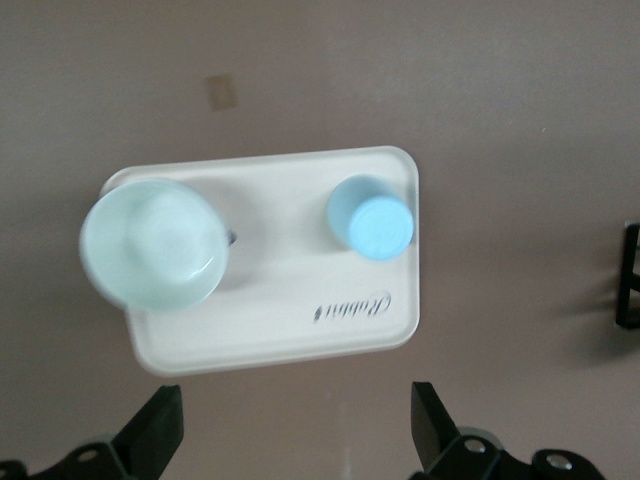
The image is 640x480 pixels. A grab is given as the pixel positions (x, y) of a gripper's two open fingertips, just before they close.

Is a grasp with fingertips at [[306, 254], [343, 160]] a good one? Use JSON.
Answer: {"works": false, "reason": "misses"}

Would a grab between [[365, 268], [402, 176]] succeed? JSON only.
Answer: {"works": true}

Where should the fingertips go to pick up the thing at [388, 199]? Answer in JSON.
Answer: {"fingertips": [[339, 250], [398, 182]]}

